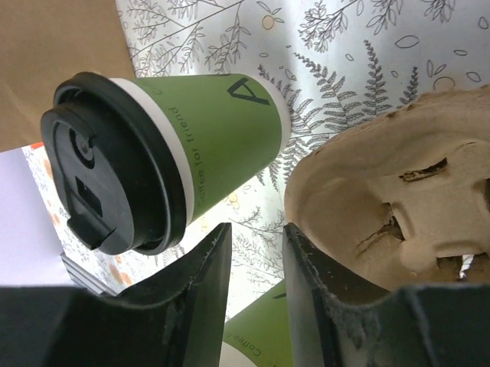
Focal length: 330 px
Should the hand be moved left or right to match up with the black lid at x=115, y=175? Pretty sure it's left.
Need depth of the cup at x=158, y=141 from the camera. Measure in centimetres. It's roughly 13.1 cm from the lens.
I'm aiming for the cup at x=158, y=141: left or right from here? For the cup at x=158, y=141, it's left.
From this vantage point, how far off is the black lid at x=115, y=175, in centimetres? It's roughly 12.8 cm from the lens.
